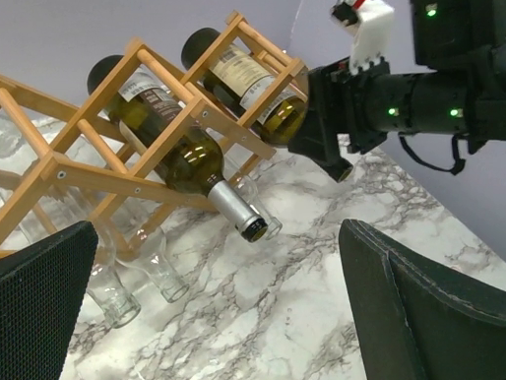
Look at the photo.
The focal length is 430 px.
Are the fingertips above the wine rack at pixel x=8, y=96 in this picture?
nope
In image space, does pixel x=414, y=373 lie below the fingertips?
yep
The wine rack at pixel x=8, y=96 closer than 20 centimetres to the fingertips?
nope
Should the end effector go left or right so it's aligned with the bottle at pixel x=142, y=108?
left
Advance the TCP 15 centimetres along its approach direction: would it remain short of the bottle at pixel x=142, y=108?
yep
